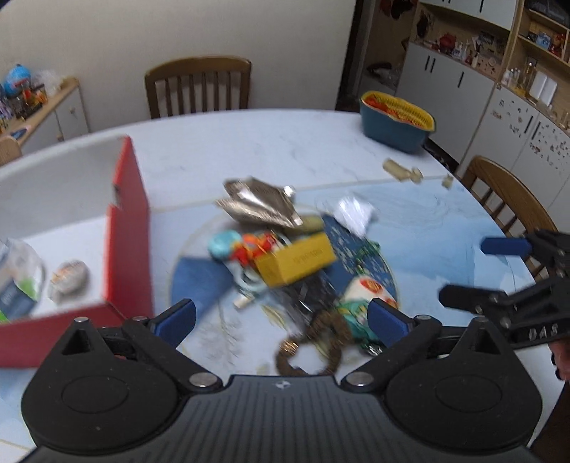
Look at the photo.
Input: Check whether the width of the yellow box is under 58 millimetres. Format: JSON
Output: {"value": true}
